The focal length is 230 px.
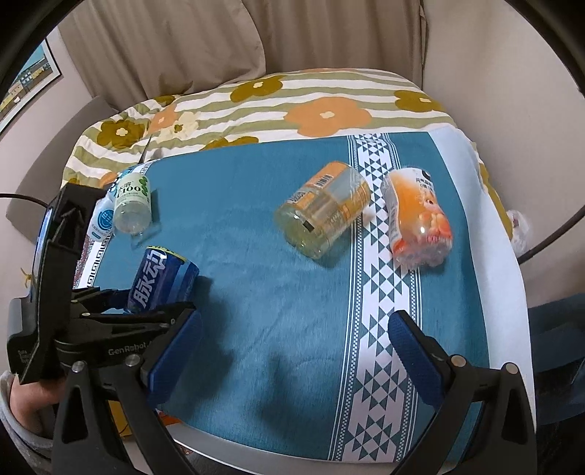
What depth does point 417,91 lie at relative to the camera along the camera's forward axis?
27.49 inches

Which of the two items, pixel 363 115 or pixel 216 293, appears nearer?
pixel 216 293

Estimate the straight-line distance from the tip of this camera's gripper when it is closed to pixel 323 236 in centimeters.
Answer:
7.5

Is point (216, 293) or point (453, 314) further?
point (216, 293)

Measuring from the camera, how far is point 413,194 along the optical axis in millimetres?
173

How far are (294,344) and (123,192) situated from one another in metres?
0.307

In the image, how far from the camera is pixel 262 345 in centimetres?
18.9

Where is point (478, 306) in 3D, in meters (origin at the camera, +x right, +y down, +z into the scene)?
(0.173, 0.054, 0.153)

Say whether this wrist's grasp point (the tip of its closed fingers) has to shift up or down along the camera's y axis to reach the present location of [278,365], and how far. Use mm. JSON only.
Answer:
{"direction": "down", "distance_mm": 66}

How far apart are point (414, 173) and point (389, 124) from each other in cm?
54.4

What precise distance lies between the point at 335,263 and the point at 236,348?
0.412 ft

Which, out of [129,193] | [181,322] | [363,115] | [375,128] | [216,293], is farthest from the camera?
[363,115]

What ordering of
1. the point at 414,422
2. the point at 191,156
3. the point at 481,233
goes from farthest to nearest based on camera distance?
the point at 191,156
the point at 481,233
the point at 414,422

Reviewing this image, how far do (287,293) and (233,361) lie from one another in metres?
0.083

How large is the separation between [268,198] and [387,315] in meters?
0.188

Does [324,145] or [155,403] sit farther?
[324,145]

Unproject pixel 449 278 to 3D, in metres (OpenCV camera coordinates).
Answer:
(0.156, 0.030, 0.184)

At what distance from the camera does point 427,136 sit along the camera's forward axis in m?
0.290

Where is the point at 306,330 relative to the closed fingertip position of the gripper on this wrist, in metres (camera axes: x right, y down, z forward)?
(0.010, 0.036, 0.061)

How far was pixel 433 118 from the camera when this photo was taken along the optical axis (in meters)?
0.547

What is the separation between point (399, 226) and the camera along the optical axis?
173mm

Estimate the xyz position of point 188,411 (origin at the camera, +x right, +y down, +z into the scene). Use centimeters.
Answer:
(-10.4, 16.1, 16.1)

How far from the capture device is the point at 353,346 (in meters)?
0.176

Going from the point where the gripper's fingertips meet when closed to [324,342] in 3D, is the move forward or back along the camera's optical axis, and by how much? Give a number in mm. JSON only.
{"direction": "forward", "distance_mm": 53}

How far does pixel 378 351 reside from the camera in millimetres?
169

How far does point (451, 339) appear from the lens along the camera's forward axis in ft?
0.513

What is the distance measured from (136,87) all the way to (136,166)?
1.266 m
